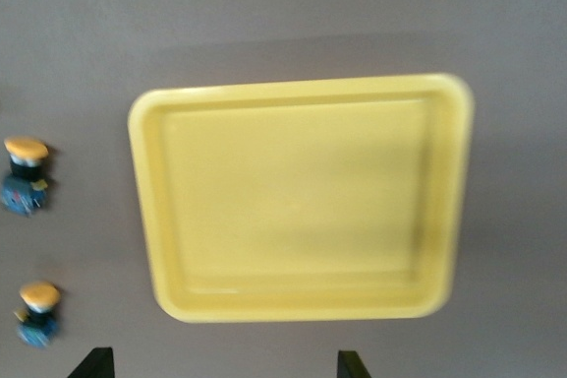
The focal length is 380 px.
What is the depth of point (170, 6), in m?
0.367
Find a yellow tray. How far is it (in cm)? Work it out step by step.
Location: (299, 201)
Opposite edges: (141, 210), (461, 193)
Span in the image = √((461 − 141)² + (210 − 193)²) = 320 px
Real span ≈ 34.0 cm
Distance = focal length × real span ÷ span in the image = 380 × 34.0 ÷ 320 = 40.4 cm
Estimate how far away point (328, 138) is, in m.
0.402
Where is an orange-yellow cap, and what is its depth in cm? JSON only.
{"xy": [28, 149], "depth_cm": 40.0}
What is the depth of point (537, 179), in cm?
40.4
